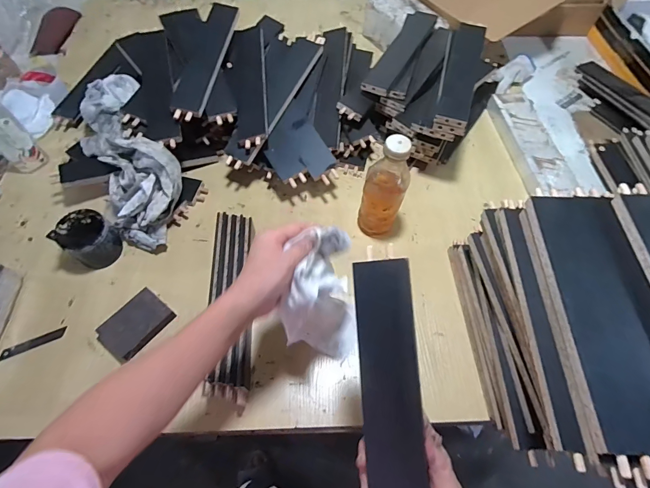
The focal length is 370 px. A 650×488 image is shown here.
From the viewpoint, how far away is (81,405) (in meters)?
0.338

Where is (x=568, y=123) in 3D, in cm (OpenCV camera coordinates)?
(57.8, -28.7, 88.3)

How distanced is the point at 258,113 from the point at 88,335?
47.6cm

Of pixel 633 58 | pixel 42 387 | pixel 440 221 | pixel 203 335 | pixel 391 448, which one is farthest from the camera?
pixel 633 58

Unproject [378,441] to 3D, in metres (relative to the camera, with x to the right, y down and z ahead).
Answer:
(0.050, 0.184, 0.341)

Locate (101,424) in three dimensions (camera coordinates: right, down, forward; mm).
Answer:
(-205, 166, 335)

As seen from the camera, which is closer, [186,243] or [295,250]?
[295,250]

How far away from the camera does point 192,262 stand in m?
0.662

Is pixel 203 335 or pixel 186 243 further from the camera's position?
pixel 186 243

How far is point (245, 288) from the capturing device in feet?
1.295

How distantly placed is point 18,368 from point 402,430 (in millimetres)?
598

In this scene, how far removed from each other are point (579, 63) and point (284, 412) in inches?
45.25

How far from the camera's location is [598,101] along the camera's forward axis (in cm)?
91.6

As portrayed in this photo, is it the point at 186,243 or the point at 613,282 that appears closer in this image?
the point at 613,282

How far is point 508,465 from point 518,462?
0.115ft

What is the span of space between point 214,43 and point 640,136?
924 mm

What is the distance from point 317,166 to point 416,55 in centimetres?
33.9

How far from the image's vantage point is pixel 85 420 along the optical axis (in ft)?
1.086

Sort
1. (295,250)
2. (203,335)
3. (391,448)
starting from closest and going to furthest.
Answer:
1. (391,448)
2. (203,335)
3. (295,250)

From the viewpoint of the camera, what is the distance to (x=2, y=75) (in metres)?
0.897

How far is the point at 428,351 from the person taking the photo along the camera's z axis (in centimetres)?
60.1

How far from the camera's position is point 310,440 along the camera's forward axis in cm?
125.4

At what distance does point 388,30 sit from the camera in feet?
3.015
